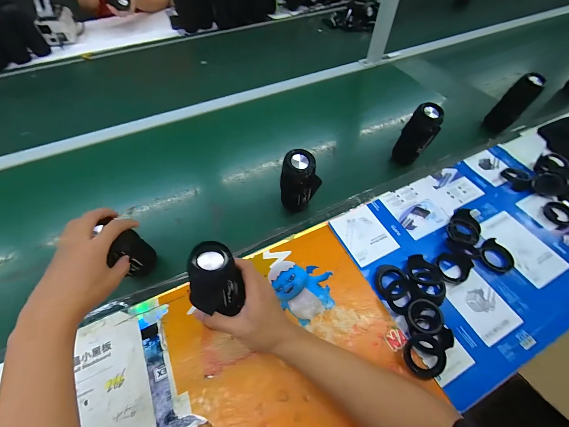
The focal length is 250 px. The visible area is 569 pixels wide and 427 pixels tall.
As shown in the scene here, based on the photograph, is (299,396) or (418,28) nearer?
(299,396)

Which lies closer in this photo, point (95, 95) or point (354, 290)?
point (354, 290)

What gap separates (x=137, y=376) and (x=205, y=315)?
16.7 centimetres

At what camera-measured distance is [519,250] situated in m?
0.52

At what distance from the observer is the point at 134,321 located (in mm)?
447

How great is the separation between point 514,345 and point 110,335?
0.68 metres

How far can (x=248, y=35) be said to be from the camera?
1.27 metres

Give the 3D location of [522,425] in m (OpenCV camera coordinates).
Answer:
(0.462, 0.412, 0.491)

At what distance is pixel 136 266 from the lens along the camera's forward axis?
46.4 centimetres

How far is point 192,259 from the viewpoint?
1.138ft

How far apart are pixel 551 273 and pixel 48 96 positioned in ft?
5.50

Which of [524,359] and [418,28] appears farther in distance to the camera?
[418,28]

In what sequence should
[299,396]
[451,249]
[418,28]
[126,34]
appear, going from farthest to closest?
[418,28] > [126,34] > [451,249] > [299,396]

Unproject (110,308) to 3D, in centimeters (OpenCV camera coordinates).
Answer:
(-31.3, 17.0, 45.5)

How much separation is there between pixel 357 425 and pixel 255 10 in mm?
1542

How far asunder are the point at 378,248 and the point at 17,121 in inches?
54.46

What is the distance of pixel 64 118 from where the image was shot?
107.9cm

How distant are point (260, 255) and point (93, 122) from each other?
3.769 ft

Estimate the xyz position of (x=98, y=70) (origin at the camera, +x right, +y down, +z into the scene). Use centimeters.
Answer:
(-79.2, -61.1, 107.9)

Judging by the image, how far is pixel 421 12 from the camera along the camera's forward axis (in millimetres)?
1556

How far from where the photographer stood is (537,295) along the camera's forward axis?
487mm

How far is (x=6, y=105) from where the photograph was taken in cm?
94.8

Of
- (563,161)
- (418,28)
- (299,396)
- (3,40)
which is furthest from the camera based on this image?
(418,28)
